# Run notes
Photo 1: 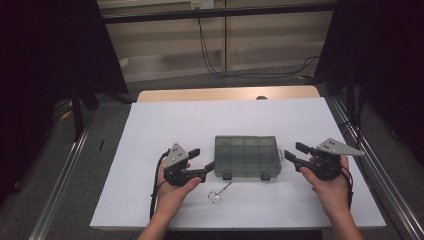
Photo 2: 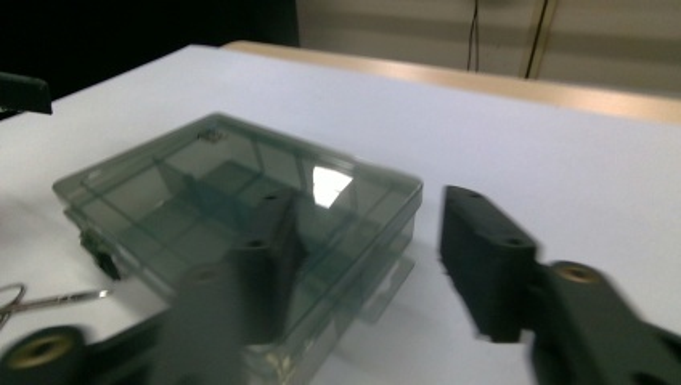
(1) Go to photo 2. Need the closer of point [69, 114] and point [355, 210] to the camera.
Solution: point [355, 210]
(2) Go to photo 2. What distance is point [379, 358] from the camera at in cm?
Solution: It's about 17.6 cm away.
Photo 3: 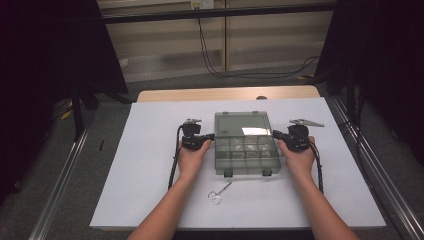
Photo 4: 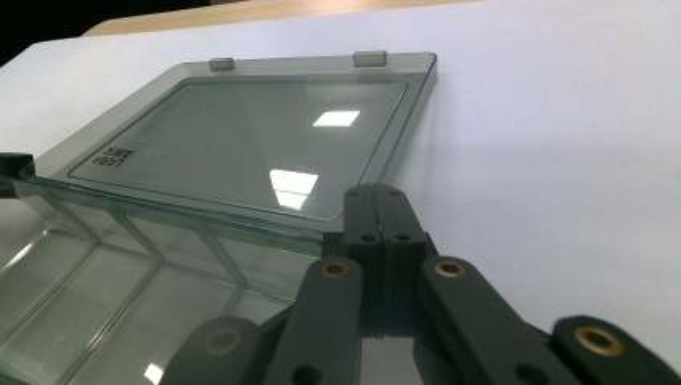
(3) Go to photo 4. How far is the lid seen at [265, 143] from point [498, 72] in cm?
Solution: About 13.1 cm, straight-line.
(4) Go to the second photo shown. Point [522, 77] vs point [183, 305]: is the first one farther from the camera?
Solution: yes
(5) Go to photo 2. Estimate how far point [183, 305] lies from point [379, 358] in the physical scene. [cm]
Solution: My estimate is 13.7 cm.
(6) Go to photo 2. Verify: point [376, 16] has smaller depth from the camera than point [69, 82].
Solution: no
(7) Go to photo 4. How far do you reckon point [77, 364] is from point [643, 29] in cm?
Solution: Best guess: 30.1 cm.
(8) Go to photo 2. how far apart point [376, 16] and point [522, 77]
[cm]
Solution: That's roughly 65.4 cm.
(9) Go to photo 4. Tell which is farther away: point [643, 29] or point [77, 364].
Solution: Point [643, 29] is deeper.
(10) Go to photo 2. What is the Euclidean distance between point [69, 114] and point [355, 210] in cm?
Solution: About 42.4 cm apart.
